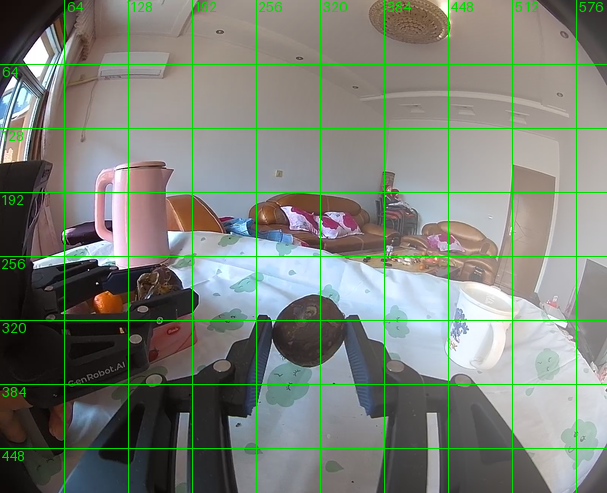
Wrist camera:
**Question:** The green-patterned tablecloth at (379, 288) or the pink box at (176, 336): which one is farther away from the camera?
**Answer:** the green-patterned tablecloth

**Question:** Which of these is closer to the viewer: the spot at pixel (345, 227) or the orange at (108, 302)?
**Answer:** the orange at (108, 302)

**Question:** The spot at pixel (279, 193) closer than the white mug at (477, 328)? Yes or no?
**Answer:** no

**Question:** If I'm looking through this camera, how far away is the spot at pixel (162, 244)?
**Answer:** 0.4 meters

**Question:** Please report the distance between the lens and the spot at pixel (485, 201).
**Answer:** 3.0 meters

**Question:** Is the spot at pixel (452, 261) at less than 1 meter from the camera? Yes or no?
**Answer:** no

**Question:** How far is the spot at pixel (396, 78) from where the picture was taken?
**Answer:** 2.5 meters

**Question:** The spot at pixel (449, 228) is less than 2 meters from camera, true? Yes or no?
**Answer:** no

